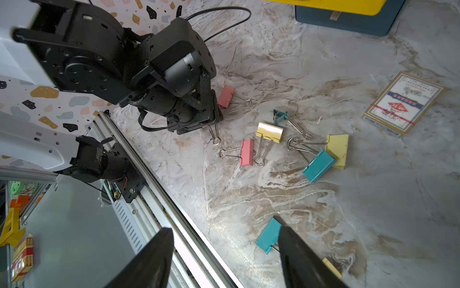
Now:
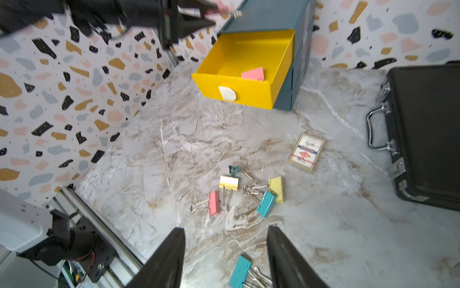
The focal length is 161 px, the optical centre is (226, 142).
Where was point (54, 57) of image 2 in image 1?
out of view
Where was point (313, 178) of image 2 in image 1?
[401, 144]
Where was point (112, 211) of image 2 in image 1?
[141, 142]
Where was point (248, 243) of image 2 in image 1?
[284, 206]
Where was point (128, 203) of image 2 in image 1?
[156, 137]
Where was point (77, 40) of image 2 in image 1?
out of view
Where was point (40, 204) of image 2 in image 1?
[83, 125]
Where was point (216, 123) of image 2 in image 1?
[261, 51]
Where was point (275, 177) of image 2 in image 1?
[337, 133]
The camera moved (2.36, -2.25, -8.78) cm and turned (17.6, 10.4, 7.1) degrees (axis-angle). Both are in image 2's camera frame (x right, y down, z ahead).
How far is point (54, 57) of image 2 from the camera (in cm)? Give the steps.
Same point in image 1: out of view, so can't triangulate
Depth by eye: about 53.2 cm
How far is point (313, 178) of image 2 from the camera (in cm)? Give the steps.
Same point in image 1: (401, 144)
Lens distortion: small
With the camera's turn undone = (401, 144) rotated by (-17.6, -10.4, -7.1) degrees = (353, 173)
Shift in x = 353 - 313 = 40 px
Pixels from centre = 353 - 226 = 127 px
Depth = (focal length * move right - pixels from centre * move ahead) / shift = (161 * 2.36 - 127 * (-8.78)) / 40 = (379.96 - (-1115.06)) / 40 = 1495.02 / 40 = 37.4 cm
